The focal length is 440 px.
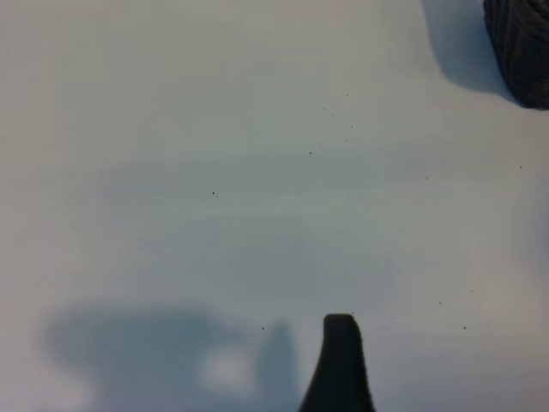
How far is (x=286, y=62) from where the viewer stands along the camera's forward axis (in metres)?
0.358

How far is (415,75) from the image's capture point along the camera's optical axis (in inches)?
13.88

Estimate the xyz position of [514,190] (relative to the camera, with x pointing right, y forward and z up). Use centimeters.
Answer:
(16.6, 31.6, 0.3)

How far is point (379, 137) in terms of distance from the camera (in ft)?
1.086

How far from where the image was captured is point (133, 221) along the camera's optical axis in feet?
1.011

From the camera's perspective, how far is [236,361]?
0.276 meters

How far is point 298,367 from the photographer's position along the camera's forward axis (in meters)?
0.274

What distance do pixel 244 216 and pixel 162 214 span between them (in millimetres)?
58

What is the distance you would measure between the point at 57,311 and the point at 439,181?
0.273m

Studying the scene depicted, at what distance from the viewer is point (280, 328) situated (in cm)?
28.2

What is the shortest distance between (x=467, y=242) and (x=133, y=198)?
0.763ft

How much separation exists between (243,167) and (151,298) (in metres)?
0.109

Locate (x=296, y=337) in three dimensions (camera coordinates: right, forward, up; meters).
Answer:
(0.010, 0.280, -0.090)

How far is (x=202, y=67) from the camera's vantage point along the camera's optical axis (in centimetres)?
35.6

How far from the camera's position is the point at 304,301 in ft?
0.944

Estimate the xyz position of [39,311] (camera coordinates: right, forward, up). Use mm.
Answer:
(-155, 287, -75)

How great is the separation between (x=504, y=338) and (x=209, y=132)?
24.3 centimetres

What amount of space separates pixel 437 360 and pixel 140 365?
0.183m
